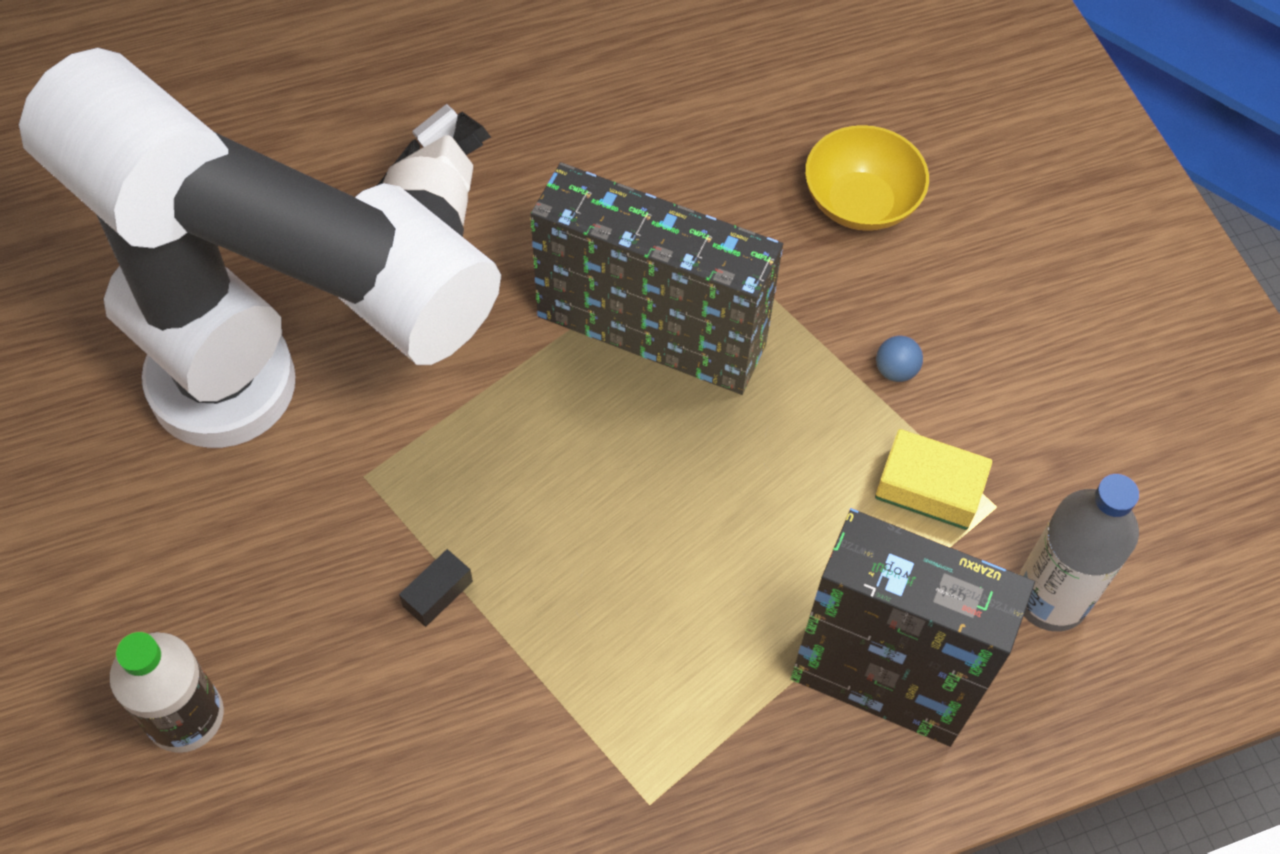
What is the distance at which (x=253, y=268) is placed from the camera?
1.505 metres

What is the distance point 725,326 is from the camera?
1360 millimetres

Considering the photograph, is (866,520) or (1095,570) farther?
(1095,570)

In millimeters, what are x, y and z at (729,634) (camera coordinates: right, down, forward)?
(76, 177, 1334)

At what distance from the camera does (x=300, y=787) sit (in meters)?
1.266

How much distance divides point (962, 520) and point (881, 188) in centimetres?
37.3

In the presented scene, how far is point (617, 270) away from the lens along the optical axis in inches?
53.41

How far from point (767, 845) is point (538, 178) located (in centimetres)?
69.0

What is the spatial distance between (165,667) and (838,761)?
53.8 cm

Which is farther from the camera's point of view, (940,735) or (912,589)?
(940,735)

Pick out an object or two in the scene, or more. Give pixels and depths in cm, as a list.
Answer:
- box (909, 627): 113.1 cm

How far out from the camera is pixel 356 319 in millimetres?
1480

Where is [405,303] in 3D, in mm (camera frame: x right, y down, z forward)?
(-179, -94, 1196)

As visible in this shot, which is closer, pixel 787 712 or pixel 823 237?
pixel 787 712

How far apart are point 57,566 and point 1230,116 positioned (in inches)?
76.30

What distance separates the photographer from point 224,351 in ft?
4.286

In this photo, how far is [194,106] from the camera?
5.245 ft

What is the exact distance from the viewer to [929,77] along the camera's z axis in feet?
5.362
